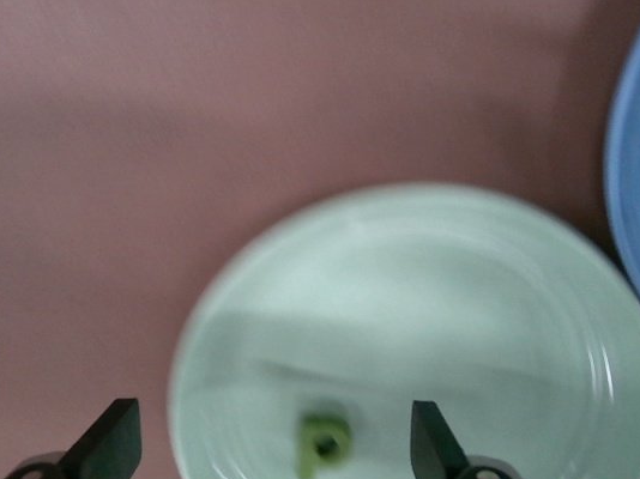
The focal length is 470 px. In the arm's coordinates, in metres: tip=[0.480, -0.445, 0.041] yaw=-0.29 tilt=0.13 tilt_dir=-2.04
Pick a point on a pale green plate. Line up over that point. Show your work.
Pale green plate: pixel (387, 297)
Where the gripper would land: (283, 370)
Error right in the image ≈ 0.045 m
Error up in the image ≈ 0.033 m
Image right, in the arm's axes = (cos(yaw), sin(yaw)) = (cos(-0.29), sin(-0.29)) = (0.958, -0.286)
Image up, in the arm's axes = (-sin(yaw), cos(yaw)) = (0.286, 0.958)
Move = error right × image right + error up × image up = 0.045 × (0.958, -0.286) + 0.033 × (0.286, 0.958) = (0.053, 0.019) m
Goal = tip + move = (0.480, -0.445) + (0.053, 0.019) = (0.533, -0.426) m
Distance to move = √(0.053² + 0.019²) = 0.056 m
Lined up before moving (within 0.02 m)? 0.056 ≥ 0.02, so no
